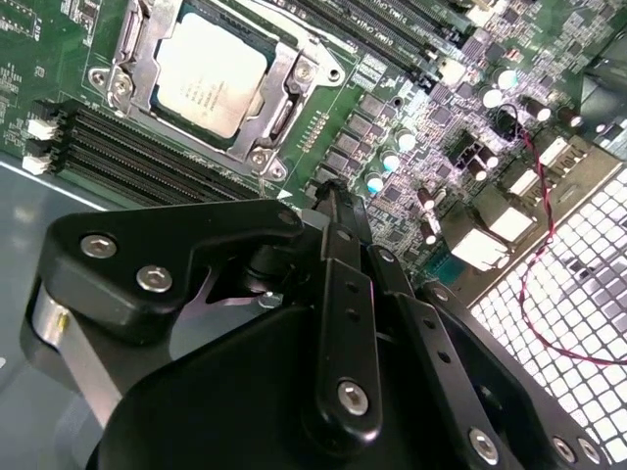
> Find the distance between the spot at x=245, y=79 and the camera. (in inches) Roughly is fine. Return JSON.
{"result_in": 7}
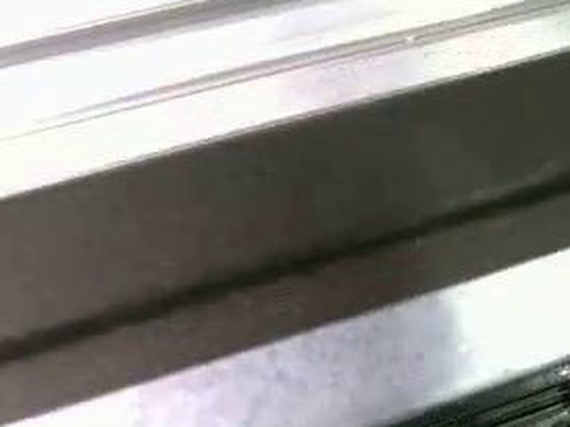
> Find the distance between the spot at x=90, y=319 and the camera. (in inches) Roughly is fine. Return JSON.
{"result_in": 2}
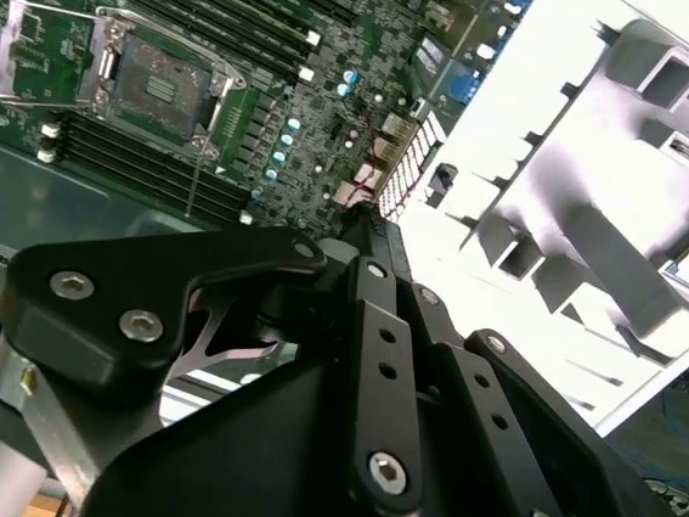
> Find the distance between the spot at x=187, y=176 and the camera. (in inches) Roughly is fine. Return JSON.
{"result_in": 14}
